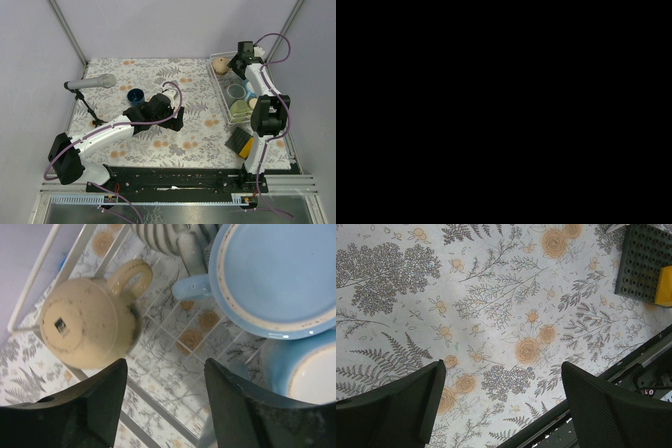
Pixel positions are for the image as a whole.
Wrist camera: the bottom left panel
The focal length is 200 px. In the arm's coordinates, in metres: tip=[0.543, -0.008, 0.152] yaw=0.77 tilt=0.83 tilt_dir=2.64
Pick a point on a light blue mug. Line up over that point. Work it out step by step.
Light blue mug: pixel (288, 275)
Spot straight below the gripper: (198, 341)
Error right in the image: about 0.080 m
Error up in the image: about 0.060 m
Image right, in the arm's axes = (cos(yaw), sin(yaw)) = (cos(0.77), sin(0.77)) = (0.718, 0.696)
Image up, in the arm's axes = (-sin(yaw), cos(yaw)) = (-0.696, 0.718)
Move = error right * image right + error up * image up = 0.080 * (0.718, 0.696) + 0.060 * (-0.696, 0.718) = (0.016, 0.099) m
New position = tip + move = (0.543, -0.008) + (0.016, 0.099) = (0.559, 0.091) m
Distance to move = sqrt(0.016^2 + 0.099^2) = 0.100 m
Lined up to begin with (within 0.02 m)? 0.100 >= 0.02, so no
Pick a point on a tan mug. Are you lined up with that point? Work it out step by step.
Tan mug: pixel (89, 328)
Spot straight below the gripper: (198, 341)
Error right in the image: about -0.075 m
Error up in the image: about 0.024 m
Image right, in the arm's axes = (cos(yaw), sin(yaw)) = (cos(0.77), sin(0.77)) = (0.718, 0.696)
Image up, in the arm's axes = (-sin(yaw), cos(yaw)) = (-0.696, 0.718)
Move = error right * image right + error up * image up = -0.075 * (0.718, 0.696) + 0.024 * (-0.696, 0.718) = (-0.071, -0.035) m
New position = tip + move = (0.543, -0.008) + (-0.071, -0.035) = (0.472, -0.043) m
Distance to move = sqrt((-0.071)^2 + (-0.035)^2) = 0.079 m
Lined up (within 0.02 m)? 0.079 >= 0.02, so no
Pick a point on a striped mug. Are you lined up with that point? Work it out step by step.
Striped mug: pixel (165, 235)
Spot straight below the gripper: (198, 341)
Error right in the image: about -0.009 m
Error up in the image: about 0.102 m
Image right, in the arm's axes = (cos(yaw), sin(yaw)) = (cos(0.77), sin(0.77)) = (0.718, 0.696)
Image up, in the arm's axes = (-sin(yaw), cos(yaw)) = (-0.696, 0.718)
Move = error right * image right + error up * image up = -0.009 * (0.718, 0.696) + 0.102 * (-0.696, 0.718) = (-0.077, 0.067) m
New position = tip + move = (0.543, -0.008) + (-0.077, 0.067) = (0.466, 0.059) m
Distance to move = sqrt((-0.077)^2 + 0.067^2) = 0.102 m
Lined up (within 0.02 m)? 0.102 >= 0.02, so no
